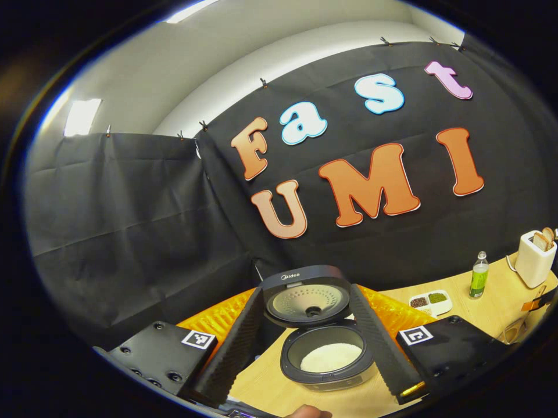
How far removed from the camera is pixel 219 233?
108.1cm

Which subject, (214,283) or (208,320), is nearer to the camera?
(208,320)

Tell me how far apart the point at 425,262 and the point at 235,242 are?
3.462 feet

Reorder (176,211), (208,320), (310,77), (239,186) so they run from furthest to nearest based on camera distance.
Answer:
(239,186) → (176,211) → (310,77) → (208,320)

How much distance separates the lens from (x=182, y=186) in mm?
1011

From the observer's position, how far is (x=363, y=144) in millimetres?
637

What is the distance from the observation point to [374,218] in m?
0.681

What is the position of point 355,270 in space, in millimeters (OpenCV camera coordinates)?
(357, 338, 785)

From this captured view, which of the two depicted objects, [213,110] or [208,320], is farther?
[213,110]

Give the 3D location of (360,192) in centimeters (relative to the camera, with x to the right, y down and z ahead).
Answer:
(32.4, -7.6, 68.6)

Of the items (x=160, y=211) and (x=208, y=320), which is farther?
(x=160, y=211)

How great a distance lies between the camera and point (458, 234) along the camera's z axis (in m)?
0.452

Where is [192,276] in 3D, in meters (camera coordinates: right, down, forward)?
(-0.436, 0.369, 0.794)

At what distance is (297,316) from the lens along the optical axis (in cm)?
41.3

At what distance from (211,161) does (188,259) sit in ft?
2.429

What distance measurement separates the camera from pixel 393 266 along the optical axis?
26.22 inches

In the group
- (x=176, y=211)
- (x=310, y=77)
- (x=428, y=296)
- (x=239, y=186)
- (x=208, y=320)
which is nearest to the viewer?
(x=208, y=320)

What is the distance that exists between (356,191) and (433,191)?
0.318 metres

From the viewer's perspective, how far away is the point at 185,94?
1352 millimetres

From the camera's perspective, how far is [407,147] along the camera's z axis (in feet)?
1.748

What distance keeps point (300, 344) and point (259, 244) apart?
809 mm

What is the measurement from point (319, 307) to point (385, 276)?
48.1 centimetres

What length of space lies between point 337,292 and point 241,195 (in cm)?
92.4
